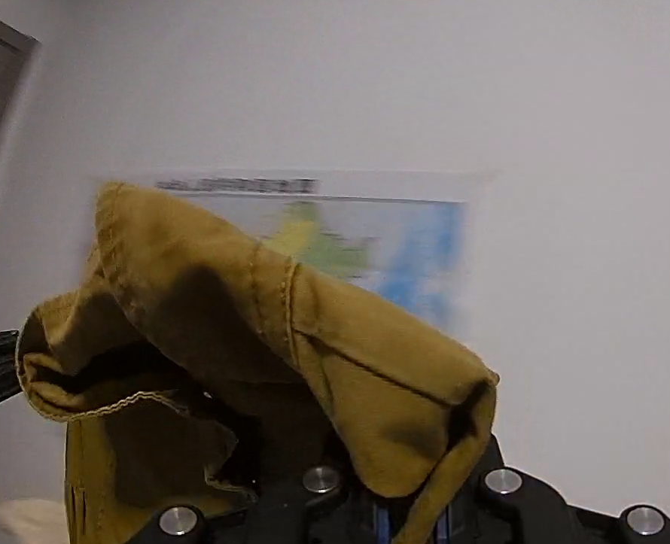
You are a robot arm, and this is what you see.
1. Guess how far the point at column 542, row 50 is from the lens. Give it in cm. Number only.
64.2
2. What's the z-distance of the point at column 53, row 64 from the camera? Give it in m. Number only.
1.351
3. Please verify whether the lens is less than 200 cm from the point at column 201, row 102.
yes
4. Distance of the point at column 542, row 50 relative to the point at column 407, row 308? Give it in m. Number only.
0.479
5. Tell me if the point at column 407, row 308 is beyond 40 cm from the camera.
yes
